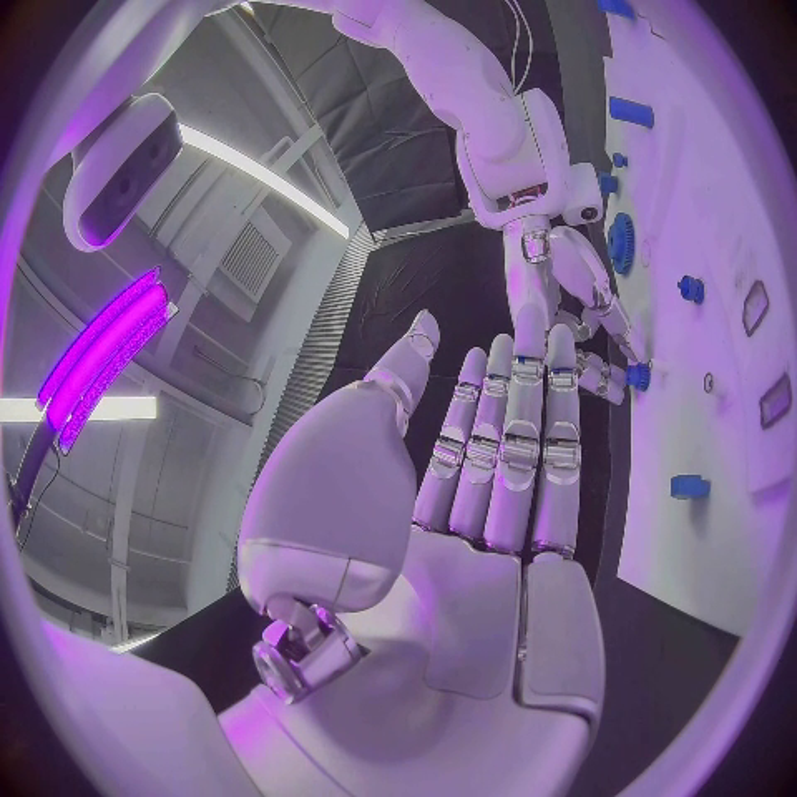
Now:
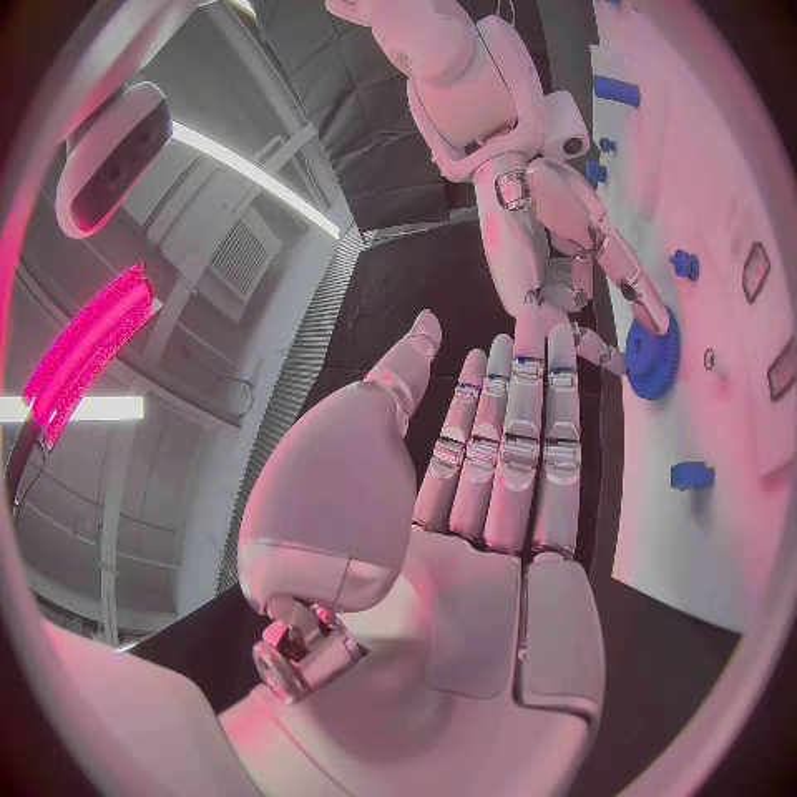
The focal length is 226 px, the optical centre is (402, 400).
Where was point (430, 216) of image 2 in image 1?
[440, 215]
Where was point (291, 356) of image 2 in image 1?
[302, 355]
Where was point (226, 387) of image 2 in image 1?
[238, 386]
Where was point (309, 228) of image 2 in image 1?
[319, 227]
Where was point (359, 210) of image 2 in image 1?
[369, 210]
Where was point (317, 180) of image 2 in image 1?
[326, 179]
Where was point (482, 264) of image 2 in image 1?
[492, 265]
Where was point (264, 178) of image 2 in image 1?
[273, 179]
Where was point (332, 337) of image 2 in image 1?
[344, 337]
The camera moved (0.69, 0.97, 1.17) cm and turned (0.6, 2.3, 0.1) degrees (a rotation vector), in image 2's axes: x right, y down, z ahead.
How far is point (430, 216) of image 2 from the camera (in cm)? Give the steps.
In image 1: (440, 215)
Lens distortion: too large to triangulate
Depth by eye ≈ 116.3 cm
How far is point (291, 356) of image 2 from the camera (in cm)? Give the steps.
In image 1: (302, 355)
Lens distortion: too large to triangulate
Depth by eye ≈ 158.4 cm
